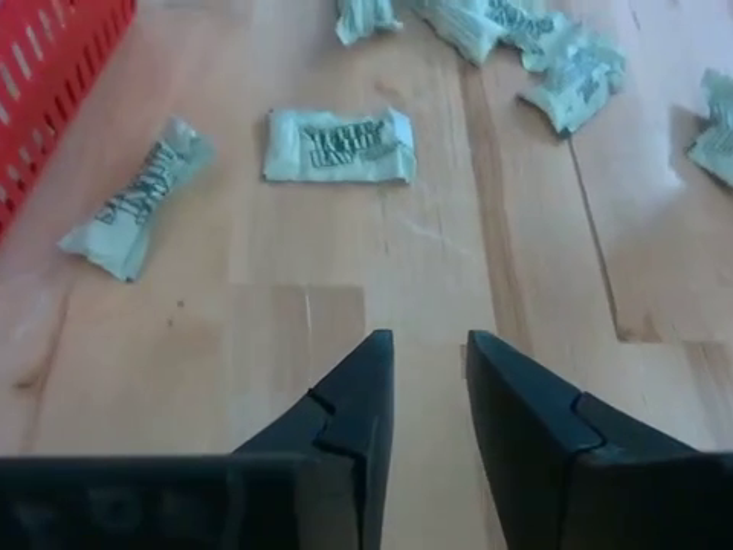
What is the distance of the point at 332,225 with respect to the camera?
0.17m

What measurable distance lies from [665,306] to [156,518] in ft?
0.61

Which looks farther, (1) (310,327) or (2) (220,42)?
(2) (220,42)

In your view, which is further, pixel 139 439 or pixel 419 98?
pixel 419 98

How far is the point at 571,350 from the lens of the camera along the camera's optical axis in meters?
0.16

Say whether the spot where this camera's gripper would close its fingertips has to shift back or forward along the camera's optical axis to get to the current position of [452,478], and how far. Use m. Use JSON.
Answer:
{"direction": "forward", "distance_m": 0.033}

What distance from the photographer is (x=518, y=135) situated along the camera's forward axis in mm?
199

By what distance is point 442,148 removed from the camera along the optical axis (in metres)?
0.19

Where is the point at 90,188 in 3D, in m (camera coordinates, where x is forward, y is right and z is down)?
(0.166, -0.089, -0.028)

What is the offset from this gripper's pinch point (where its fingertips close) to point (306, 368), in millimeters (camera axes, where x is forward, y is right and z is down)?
(41, -34, 10)

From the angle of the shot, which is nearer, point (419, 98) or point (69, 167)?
point (69, 167)

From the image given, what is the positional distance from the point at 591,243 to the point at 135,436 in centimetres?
16.2

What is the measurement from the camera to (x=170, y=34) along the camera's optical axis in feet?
0.65

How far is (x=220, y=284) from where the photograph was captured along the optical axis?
158 millimetres

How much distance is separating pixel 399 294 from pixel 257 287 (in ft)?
0.15

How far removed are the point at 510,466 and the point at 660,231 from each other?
14.8 centimetres

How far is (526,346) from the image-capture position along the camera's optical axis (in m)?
0.16

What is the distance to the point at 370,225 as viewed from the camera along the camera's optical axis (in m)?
0.17

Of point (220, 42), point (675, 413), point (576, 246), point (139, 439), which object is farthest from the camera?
point (220, 42)

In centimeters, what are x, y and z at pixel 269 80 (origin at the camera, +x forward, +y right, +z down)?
(19.5, -3.7, -7.6)

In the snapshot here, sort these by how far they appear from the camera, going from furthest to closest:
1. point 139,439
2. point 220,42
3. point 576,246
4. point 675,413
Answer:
point 220,42
point 576,246
point 675,413
point 139,439

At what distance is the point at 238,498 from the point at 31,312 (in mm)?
142

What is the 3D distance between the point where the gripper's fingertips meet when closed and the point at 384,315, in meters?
0.05

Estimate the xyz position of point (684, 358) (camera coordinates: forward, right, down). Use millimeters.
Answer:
(166, 110, 29)

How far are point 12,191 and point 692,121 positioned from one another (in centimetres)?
26.3

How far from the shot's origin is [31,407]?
0.449ft

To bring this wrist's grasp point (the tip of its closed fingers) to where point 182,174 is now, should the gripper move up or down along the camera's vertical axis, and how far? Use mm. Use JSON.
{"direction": "up", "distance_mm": 49}
